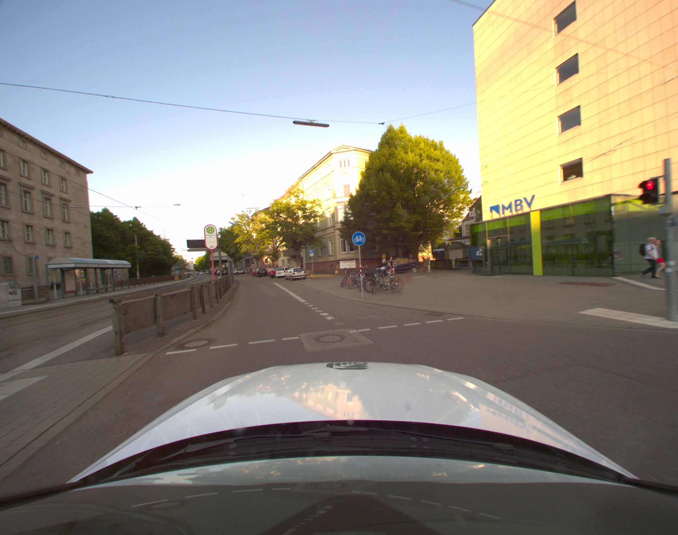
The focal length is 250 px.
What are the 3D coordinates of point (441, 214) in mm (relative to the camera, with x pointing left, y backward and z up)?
(-10105, -26092, 5189)

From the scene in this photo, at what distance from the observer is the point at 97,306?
1491cm

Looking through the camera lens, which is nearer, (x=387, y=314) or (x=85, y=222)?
(x=387, y=314)

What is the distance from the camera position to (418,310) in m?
8.26

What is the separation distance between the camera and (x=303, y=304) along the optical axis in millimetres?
10839

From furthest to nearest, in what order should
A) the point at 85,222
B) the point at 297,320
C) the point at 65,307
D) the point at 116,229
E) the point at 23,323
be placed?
the point at 116,229 → the point at 85,222 → the point at 65,307 → the point at 23,323 → the point at 297,320

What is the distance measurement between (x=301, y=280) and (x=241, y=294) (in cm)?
1180

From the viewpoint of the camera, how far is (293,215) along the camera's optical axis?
3387 centimetres

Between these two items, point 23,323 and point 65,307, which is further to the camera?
point 65,307

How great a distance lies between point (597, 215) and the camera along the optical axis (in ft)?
44.2

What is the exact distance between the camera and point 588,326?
569cm

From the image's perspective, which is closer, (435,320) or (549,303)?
(435,320)

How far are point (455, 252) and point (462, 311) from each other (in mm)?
35974

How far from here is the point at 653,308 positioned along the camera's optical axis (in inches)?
259

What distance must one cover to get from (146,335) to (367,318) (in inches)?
222

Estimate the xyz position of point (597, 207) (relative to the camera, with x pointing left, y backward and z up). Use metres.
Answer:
(-12.30, -12.31, 2.83)

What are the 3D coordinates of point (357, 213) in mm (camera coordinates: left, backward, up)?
(-1327, -23948, 4899)

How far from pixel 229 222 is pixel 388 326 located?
176 ft

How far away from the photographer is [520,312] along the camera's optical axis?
23.5 ft

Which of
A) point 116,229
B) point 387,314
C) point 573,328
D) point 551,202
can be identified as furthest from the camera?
point 116,229

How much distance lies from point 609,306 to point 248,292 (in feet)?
57.0

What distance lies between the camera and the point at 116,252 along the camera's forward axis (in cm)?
5335

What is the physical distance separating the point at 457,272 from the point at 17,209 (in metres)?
51.9
